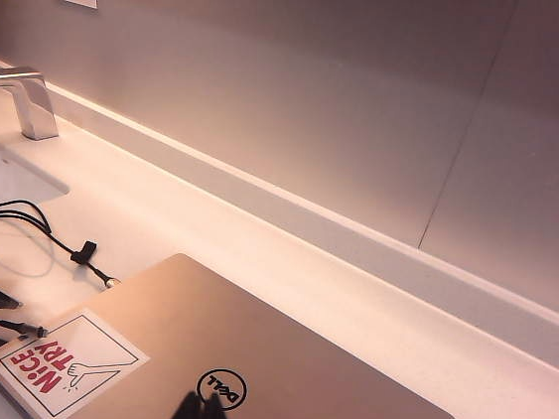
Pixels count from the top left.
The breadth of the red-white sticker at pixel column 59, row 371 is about 3.4 in.
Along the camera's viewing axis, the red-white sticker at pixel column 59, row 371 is 14.1 in out.
